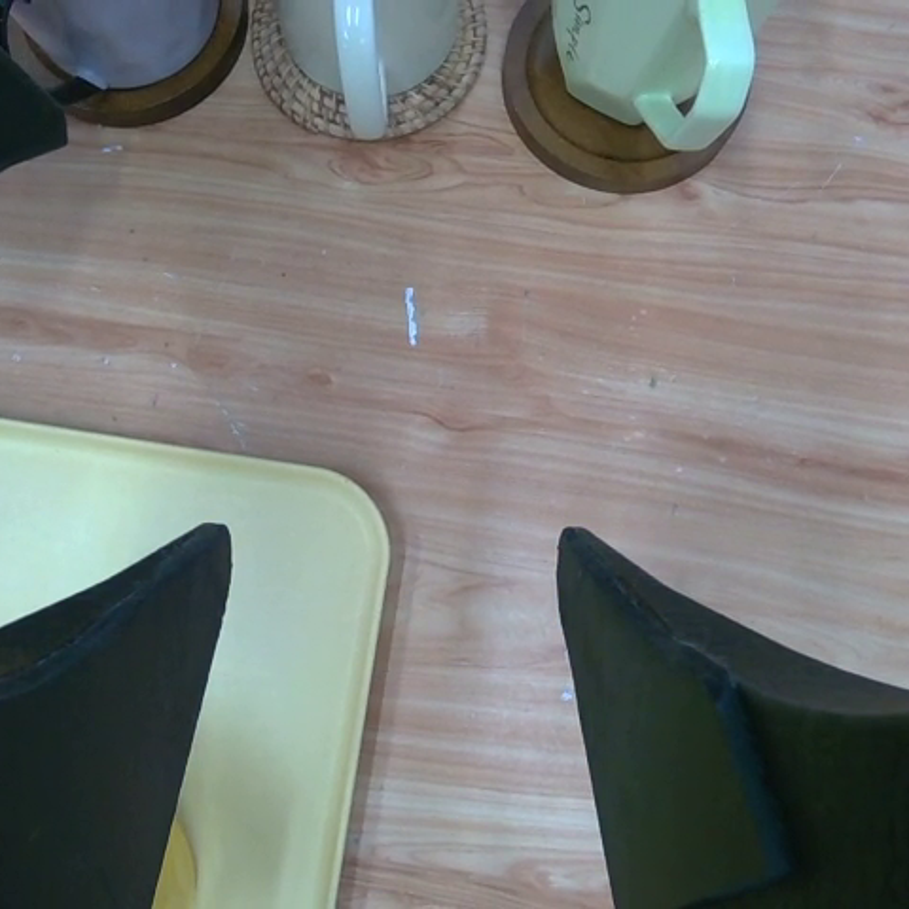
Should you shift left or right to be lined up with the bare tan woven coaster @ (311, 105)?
left
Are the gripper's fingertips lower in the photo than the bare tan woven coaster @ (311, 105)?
yes
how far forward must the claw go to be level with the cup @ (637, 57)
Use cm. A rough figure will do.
about 20cm
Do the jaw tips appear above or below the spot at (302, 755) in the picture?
above
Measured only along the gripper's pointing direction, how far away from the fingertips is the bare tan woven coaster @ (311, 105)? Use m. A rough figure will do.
about 0.25m
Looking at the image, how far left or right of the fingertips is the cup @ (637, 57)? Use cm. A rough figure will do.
8cm to the right
